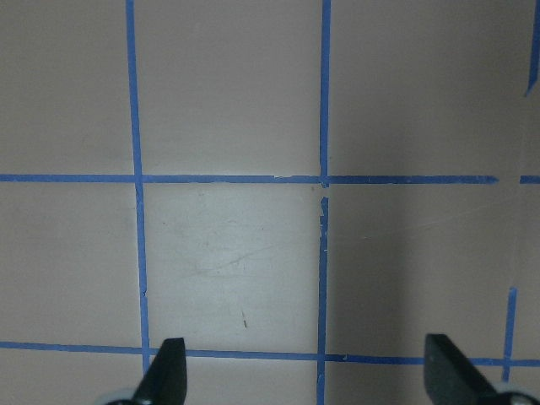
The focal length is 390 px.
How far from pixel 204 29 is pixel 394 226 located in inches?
13.21

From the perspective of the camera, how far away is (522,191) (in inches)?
18.62

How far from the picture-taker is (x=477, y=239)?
0.485m

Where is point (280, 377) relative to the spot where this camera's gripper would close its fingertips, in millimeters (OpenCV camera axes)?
(-1, 177, 368)

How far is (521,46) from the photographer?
45.1cm

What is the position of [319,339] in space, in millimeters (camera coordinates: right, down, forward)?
(62, 179, 517)

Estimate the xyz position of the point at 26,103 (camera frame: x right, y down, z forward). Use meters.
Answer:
(-0.315, -0.129, 0.501)

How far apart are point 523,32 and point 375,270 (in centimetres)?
32.8

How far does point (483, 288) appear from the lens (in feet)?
1.615

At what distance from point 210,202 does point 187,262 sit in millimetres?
87

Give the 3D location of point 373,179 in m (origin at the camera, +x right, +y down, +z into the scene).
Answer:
(0.125, -0.031, 0.484)

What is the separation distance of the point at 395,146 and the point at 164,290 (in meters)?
0.350

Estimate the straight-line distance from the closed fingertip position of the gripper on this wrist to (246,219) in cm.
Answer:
34.7

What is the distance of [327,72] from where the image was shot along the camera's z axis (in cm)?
47.0

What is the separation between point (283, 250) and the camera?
1.654ft

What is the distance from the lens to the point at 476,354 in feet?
1.655

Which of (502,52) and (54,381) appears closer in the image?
(502,52)

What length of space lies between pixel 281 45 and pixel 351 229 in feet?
0.787

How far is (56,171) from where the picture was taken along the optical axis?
0.511 meters

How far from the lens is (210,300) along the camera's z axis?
520 millimetres

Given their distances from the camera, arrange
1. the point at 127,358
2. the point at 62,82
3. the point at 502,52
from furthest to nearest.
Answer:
the point at 127,358 > the point at 62,82 > the point at 502,52

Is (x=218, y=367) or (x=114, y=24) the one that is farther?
(x=218, y=367)

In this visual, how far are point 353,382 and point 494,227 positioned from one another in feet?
0.885

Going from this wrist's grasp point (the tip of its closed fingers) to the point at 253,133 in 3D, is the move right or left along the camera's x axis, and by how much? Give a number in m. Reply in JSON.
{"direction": "left", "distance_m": 0.036}

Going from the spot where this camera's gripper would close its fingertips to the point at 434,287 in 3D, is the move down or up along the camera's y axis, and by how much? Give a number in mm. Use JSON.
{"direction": "down", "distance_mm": 48}

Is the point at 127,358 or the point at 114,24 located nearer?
the point at 114,24

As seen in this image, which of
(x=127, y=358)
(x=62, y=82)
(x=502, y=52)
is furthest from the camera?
(x=127, y=358)
